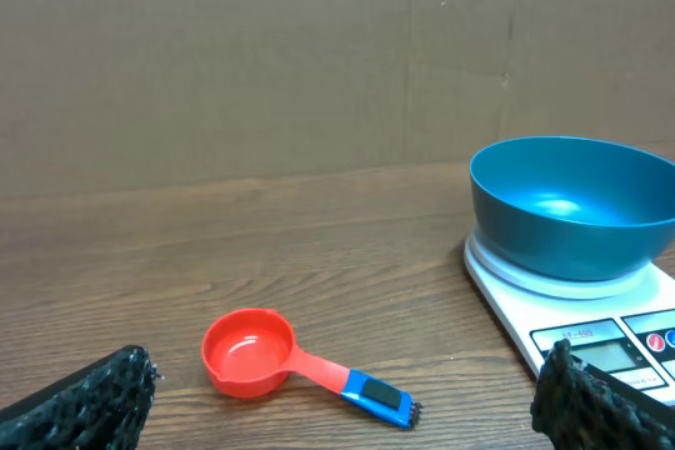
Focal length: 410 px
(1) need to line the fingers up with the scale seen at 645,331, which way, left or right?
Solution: right
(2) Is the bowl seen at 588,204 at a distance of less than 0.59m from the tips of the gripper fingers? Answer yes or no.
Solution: yes
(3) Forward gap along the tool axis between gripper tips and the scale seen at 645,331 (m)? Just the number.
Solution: 0.156
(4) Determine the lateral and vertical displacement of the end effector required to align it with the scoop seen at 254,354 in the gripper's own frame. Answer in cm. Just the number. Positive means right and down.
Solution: [-7.1, 14.4]
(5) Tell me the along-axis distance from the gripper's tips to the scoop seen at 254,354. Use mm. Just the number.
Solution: 156
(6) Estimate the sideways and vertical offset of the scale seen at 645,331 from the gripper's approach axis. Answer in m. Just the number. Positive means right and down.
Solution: [0.211, 0.123]
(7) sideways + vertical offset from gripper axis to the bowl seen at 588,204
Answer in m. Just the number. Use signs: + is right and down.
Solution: [0.228, 0.081]
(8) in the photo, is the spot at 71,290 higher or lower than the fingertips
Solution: higher
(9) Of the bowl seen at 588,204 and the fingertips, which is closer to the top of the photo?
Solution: the bowl seen at 588,204
